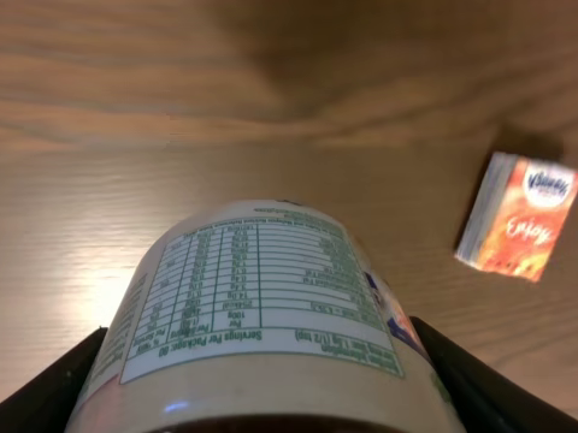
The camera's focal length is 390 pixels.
Guess how far the spot at (193, 350) is from the lens. Use m.
Answer: ~0.056 metres
nearer the camera? the spot at (236, 268) or the spot at (476, 106)
Answer: the spot at (236, 268)
What depth would a depth sensor at the camera report for the spot at (485, 132) (m)?
Answer: ~0.263 metres
